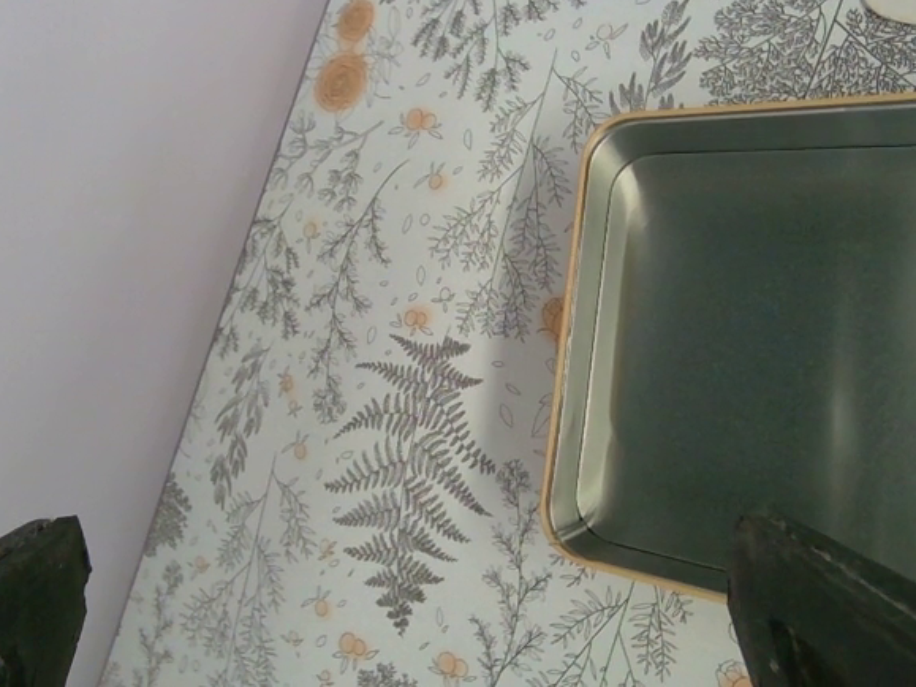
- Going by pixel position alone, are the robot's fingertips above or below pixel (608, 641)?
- above
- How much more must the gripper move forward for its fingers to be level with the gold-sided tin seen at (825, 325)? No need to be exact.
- 18 cm
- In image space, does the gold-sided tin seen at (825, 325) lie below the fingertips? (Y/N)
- N
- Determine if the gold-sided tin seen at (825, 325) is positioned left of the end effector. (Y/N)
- N
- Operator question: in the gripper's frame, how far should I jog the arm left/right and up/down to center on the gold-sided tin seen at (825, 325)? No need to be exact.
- 18 cm to the right, then 5 cm down
